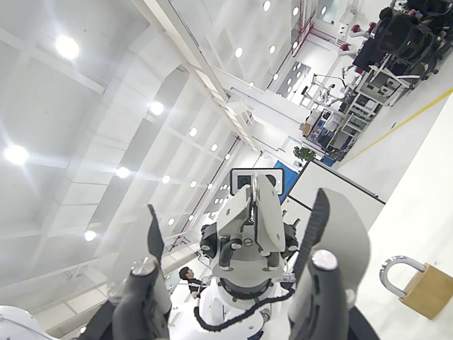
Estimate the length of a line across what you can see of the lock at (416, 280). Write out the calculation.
Real size ≈ 4.4 cm
Edges: (403, 304), (427, 263)
Size in pixels = √((427 - 403)² + (304 - 263)²) = 48 px
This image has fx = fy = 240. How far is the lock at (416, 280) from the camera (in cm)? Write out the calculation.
Distance from the camera = focal length × real size / size in pixels = 240 × 4.4 / 48 = 22.0 cm
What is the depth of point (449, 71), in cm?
267.6
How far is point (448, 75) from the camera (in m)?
2.690
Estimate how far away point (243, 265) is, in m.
0.215
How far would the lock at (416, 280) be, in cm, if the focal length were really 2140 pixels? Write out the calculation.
Distance from the camera = focal length × real size / size in pixels = 2140 × 4.4 / 48 = 196.2 cm
